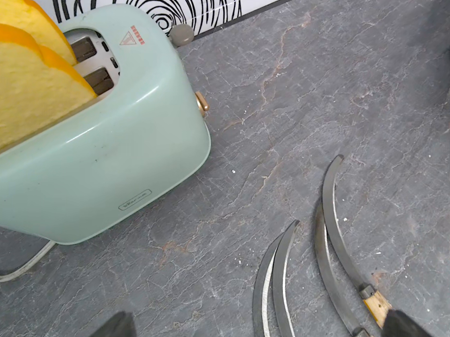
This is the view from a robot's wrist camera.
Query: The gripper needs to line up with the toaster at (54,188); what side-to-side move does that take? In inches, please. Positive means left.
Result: 6.9
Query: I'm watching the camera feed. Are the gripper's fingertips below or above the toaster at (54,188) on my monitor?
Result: below
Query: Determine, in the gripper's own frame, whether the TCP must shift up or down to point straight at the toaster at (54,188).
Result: down
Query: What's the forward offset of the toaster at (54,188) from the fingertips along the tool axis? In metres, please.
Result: 0.139
